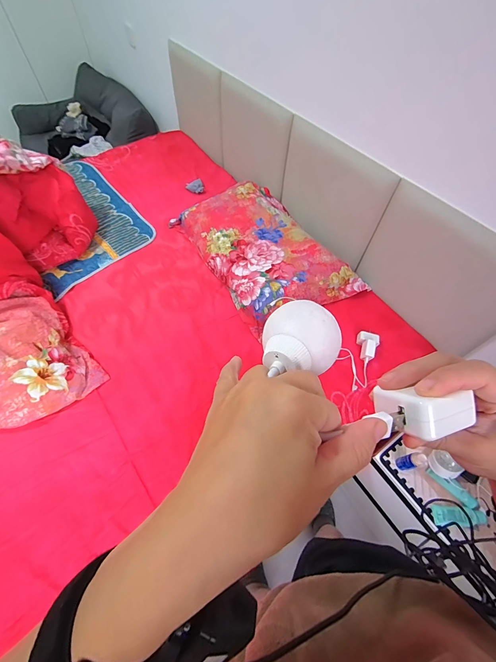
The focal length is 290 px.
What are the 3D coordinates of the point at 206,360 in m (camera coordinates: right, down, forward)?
(-0.132, 0.094, 0.934)

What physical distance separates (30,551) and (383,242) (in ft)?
4.25

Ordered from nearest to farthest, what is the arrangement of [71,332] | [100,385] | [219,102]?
[100,385] < [71,332] < [219,102]

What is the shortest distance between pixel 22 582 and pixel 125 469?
29.2 centimetres

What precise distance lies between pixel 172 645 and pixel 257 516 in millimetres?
88

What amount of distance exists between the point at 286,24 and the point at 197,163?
0.62 m

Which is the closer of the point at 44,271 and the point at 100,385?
the point at 100,385

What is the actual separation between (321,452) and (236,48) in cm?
171.9

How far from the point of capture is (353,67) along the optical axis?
1.00m

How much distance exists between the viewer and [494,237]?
0.70m

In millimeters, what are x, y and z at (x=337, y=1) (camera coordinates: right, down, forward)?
(274, -1011, 893)

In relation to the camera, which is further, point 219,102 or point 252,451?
point 219,102

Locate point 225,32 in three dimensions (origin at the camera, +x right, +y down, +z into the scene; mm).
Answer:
(-96, -1277, 1244)

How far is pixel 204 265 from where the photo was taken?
114.0 centimetres

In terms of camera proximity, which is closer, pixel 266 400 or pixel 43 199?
pixel 266 400

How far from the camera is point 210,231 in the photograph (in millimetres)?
1115

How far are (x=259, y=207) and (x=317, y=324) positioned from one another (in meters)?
1.07

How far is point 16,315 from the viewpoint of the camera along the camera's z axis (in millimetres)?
864

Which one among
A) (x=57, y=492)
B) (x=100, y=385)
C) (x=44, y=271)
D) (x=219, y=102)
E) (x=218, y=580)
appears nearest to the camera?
(x=218, y=580)

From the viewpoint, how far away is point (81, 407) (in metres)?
0.85

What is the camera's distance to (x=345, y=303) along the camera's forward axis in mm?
1024

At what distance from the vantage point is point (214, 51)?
4.430 feet

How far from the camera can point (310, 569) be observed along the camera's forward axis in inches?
16.71
